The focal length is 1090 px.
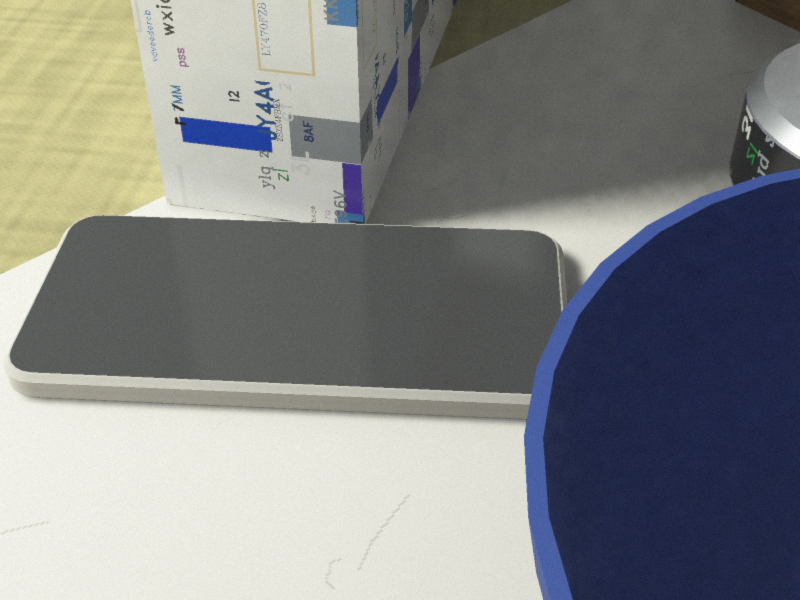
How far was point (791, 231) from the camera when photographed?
0.754 feet

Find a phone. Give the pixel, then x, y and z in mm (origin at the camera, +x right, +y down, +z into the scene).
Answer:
(292, 316), at (-28, 4, 280)

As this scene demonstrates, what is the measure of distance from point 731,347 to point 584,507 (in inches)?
2.32

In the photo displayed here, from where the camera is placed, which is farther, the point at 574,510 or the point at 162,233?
the point at 162,233

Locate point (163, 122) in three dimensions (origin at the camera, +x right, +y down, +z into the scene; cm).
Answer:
(-6.8, -5.1, 31.0)

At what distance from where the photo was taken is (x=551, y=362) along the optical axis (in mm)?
182

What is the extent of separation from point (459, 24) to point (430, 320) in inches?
7.18

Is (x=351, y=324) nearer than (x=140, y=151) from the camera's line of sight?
Yes

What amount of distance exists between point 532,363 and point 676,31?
204mm

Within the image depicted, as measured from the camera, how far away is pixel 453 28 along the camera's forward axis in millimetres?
419

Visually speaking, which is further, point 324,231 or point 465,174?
point 465,174

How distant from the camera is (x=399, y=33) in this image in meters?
0.332

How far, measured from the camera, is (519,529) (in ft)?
0.782

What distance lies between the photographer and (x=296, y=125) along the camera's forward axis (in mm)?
301

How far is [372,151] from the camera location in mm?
317

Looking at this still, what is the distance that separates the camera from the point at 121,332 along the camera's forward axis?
275 mm

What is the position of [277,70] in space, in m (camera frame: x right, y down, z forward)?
(-0.033, -0.061, 0.291)

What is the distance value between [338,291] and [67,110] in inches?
5.72
